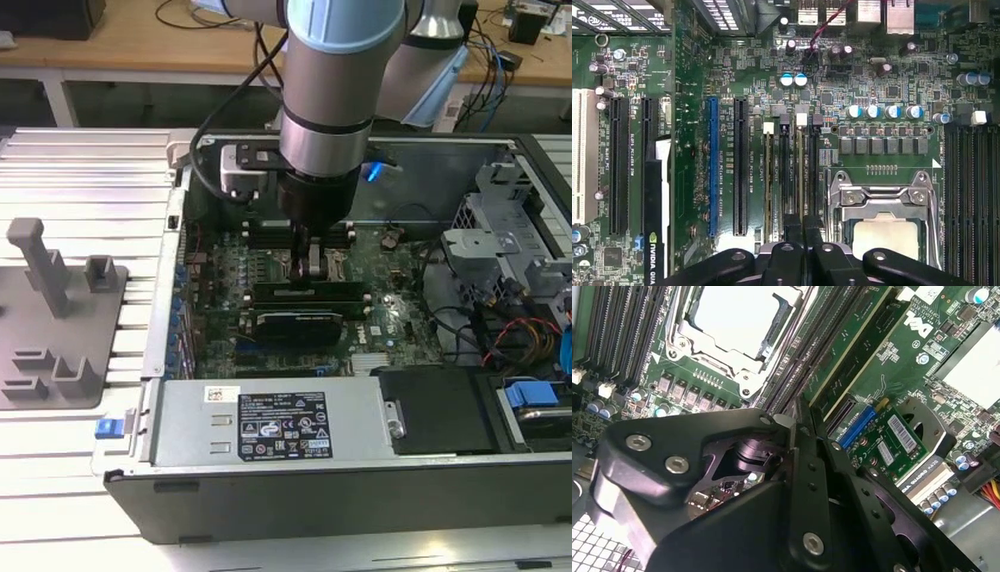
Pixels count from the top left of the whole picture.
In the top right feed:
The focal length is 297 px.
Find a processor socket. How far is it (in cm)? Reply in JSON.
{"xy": [888, 229], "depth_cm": 19.4}
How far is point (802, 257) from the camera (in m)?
0.112
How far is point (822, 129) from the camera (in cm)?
20.2
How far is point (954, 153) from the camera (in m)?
0.199
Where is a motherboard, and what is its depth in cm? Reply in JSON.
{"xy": [880, 78], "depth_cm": 20.4}
